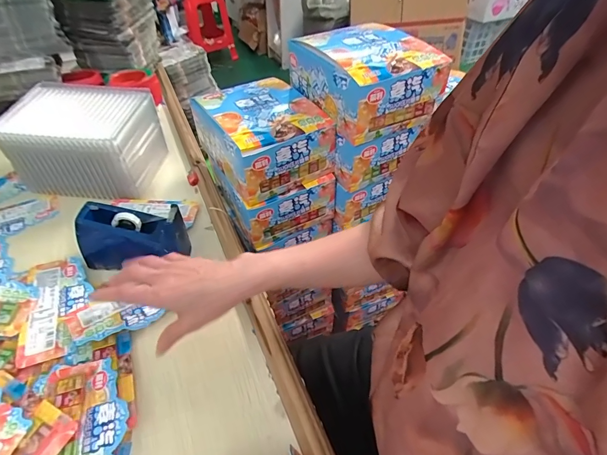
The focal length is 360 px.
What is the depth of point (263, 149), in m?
0.525
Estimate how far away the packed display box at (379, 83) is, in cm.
54.6
